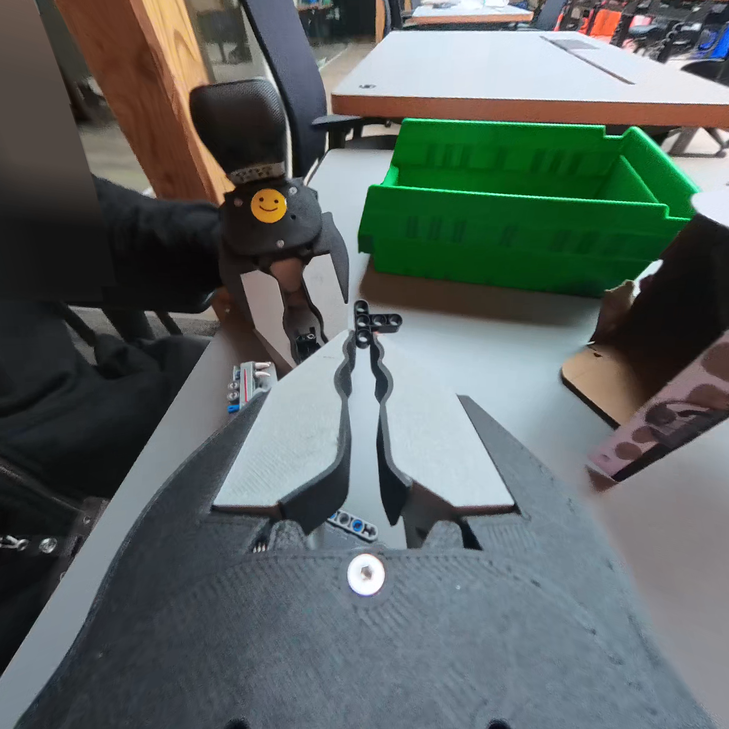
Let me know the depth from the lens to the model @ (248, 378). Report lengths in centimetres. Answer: 21.0cm
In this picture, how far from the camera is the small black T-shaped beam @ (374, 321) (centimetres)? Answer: 15.2cm
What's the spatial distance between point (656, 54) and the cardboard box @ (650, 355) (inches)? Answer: 153.6in
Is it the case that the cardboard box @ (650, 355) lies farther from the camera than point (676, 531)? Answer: Yes
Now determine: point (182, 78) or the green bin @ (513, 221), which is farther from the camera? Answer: Point (182, 78)
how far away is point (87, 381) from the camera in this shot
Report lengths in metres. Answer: 0.291m
